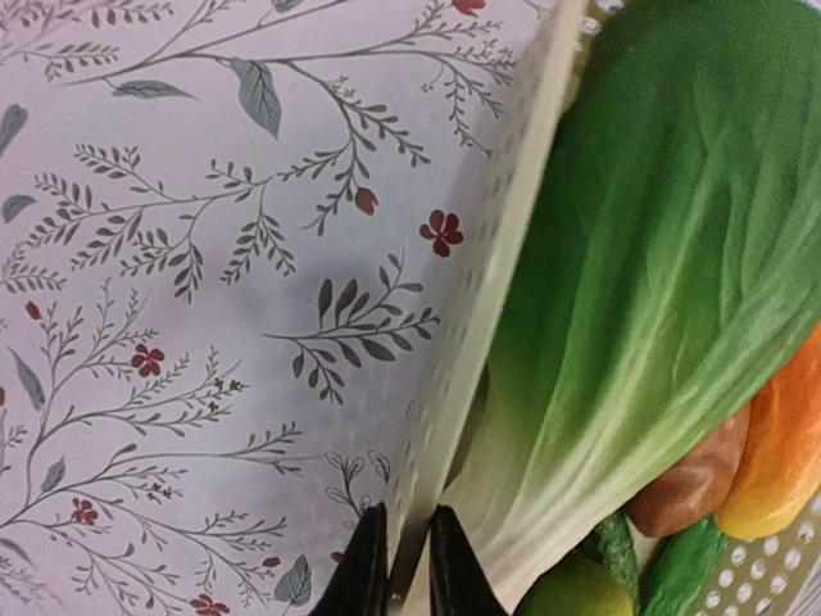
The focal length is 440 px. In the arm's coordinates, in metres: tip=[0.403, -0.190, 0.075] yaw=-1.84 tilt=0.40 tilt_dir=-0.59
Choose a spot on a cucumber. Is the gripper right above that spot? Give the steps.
Cucumber: pixel (690, 555)
Going straight down, the gripper lands at: (407, 523)
Gap right in the picture ≈ 0.154 m
Gap up in the picture ≈ -0.083 m
Picture right, in the arm's axes = (cos(yaw), sin(yaw)) = (cos(-1.84), sin(-1.84)) = (-0.266, -0.964)
Picture up, in the arm's axes = (-sin(yaw), cos(yaw)) = (0.964, -0.266)
Move = gap right × picture right + gap up × picture up = 0.154 × (-0.266, -0.964) + (-0.083) × (0.964, -0.266) = (-0.121, -0.126) m
New position = tip + move = (0.403, -0.190) + (-0.121, -0.126) = (0.282, -0.316) m
Distance to move = √((-0.121)² + (-0.126)²) = 0.175 m
Lined up (within 0.02 m)? 0.175 ≥ 0.02, so no
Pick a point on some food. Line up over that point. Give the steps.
Food: pixel (690, 490)
Going straight down, the gripper lands at: (407, 523)
Gap right in the picture ≈ 0.108 m
Gap up in the picture ≈ -0.020 m (measured parallel to the ground, though from here the point appears above the landing spot)
Picture right, in the arm's axes = (cos(yaw), sin(yaw)) = (cos(-1.84), sin(-1.84)) = (-0.266, -0.964)
Picture up, in the arm's axes = (-sin(yaw), cos(yaw)) = (0.964, -0.266)
Move = gap right × picture right + gap up × picture up = 0.108 × (-0.266, -0.964) + (-0.020) × (0.964, -0.266) = (-0.048, -0.099) m
New position = tip + move = (0.403, -0.190) + (-0.048, -0.099) = (0.355, -0.289) m
Distance to move = √((-0.048)² + (-0.099)²) = 0.110 m
Lined up before moving (within 0.02 m)? 0.110 ≥ 0.02, so no
